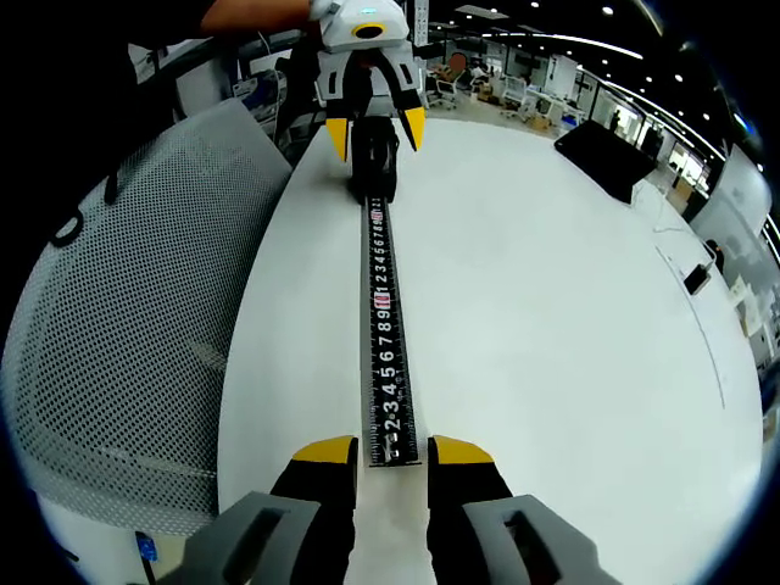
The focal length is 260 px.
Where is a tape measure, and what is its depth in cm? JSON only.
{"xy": [391, 413], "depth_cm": 13.2}
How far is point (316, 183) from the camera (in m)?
0.280
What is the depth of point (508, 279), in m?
0.196
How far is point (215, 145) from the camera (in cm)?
19.3
